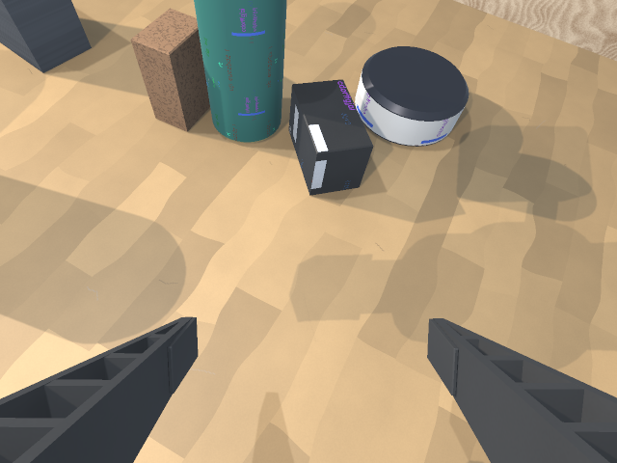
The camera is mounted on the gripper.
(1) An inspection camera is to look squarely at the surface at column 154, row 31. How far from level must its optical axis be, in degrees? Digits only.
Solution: 90
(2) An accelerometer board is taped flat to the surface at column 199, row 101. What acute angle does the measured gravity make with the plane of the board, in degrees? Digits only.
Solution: 0
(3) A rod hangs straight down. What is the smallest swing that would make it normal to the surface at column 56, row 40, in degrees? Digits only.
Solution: 90
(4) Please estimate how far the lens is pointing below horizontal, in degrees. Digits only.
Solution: 59
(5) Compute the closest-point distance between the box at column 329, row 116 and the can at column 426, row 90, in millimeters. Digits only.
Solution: 22
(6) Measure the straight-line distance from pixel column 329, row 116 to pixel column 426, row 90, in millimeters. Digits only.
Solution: 90
